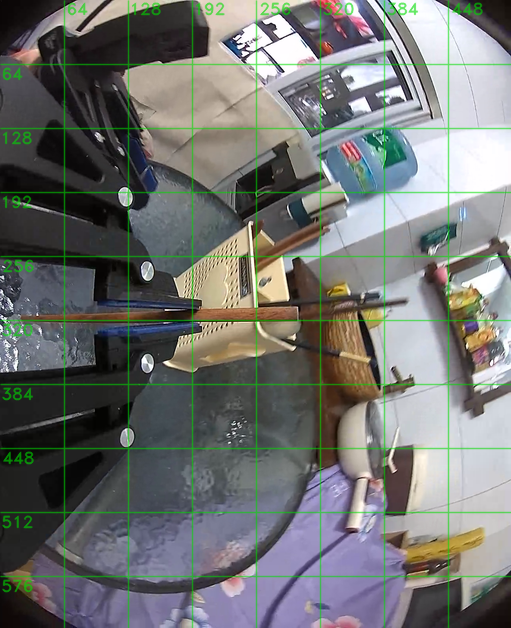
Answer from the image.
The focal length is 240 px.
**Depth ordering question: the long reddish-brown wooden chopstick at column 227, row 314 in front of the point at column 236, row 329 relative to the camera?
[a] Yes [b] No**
a

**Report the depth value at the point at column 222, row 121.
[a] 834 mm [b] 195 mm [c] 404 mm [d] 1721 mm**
a

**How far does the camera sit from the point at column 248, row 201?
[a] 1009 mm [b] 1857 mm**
a

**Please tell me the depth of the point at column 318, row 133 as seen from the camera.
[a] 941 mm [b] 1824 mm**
a

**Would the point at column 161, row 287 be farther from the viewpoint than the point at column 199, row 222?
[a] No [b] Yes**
a

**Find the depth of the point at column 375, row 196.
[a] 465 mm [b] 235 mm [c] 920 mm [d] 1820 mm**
c

